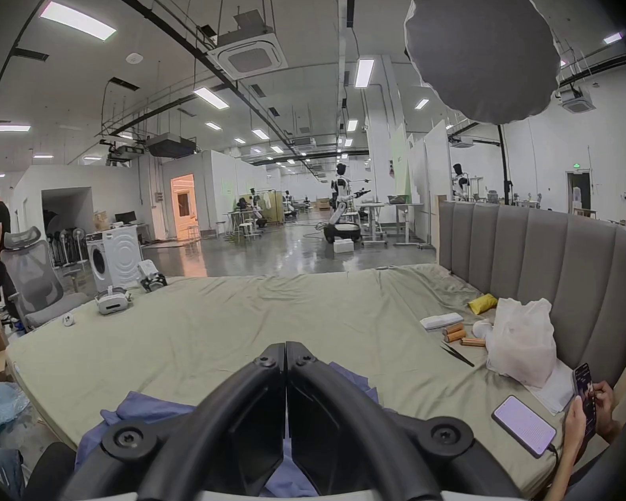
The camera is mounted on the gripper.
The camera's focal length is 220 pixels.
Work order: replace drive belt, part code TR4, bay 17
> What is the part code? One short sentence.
The part code is TR4.
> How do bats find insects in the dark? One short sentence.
Many bats find insects by making high-pitched calls and listening for the echoes.
> How far does the camera sit from the spot at 139,407? Use metres.
0.32 meters
> need distance pixel 314,147 to the spot at 139,407
Use metres.
8.36 meters
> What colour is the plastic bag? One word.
White
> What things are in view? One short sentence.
There is a bed with a padded headboard, a plastic bag, an office chair, a washing machine, ceiling lights and a black gripper.
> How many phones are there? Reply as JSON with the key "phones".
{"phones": 2}
